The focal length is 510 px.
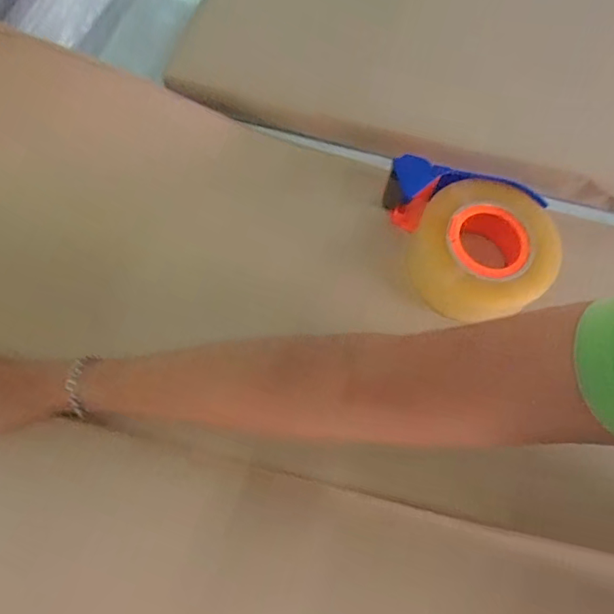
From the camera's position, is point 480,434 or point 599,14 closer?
point 480,434

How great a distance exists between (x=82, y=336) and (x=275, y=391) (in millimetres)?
229

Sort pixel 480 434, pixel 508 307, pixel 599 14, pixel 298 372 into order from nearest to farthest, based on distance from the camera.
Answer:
1. pixel 480 434
2. pixel 298 372
3. pixel 508 307
4. pixel 599 14

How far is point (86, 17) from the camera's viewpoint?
52.5 cm

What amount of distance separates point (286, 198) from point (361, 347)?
244mm

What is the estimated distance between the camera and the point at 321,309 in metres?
0.516

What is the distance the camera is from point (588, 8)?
70.6 centimetres

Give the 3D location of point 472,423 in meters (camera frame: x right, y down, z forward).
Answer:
(0.095, 0.066, 0.293)

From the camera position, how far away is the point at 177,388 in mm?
366

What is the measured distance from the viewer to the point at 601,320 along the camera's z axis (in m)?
0.231

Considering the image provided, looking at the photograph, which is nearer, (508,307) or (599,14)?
(508,307)

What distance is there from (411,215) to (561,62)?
57.6 centimetres

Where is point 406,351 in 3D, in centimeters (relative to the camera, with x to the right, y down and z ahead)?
(6.1, 2.7, 31.3)

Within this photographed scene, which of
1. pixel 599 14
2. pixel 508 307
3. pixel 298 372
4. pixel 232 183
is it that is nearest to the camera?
pixel 298 372

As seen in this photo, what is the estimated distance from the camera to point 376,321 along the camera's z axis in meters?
0.506

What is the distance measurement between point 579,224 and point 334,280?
0.852ft

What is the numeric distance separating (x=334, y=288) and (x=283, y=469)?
0.184 meters

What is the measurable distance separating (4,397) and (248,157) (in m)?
0.303

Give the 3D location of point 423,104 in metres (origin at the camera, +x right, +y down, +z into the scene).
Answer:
(0.216, -0.374, 0.925)

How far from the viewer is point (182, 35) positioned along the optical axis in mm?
631

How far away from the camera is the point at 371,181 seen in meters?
0.531

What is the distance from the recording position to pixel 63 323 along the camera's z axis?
47.7 centimetres

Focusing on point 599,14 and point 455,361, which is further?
point 599,14
